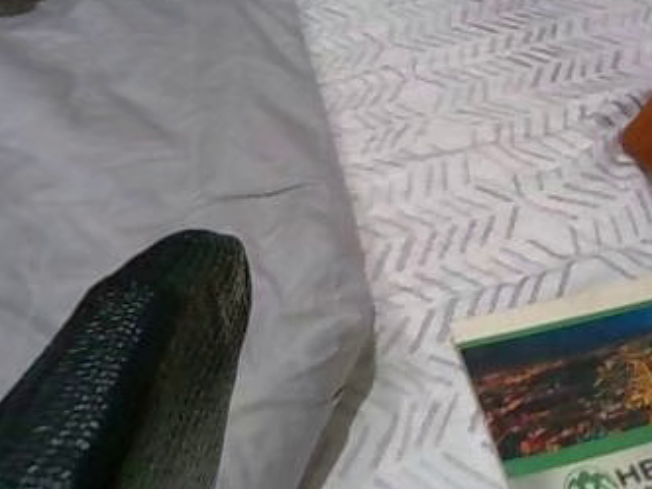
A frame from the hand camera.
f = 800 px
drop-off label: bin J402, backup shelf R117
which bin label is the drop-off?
The drop-off is bin J402.
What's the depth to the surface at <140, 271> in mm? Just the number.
86
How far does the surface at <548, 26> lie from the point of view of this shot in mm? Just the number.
732
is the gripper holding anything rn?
nothing visible in its grip
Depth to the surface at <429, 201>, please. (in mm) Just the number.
575
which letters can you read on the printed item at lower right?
HE
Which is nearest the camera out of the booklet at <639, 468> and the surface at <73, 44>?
booklet at <639, 468>
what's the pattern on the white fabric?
It has rows of short grey slanted dashes, like a herringbone.
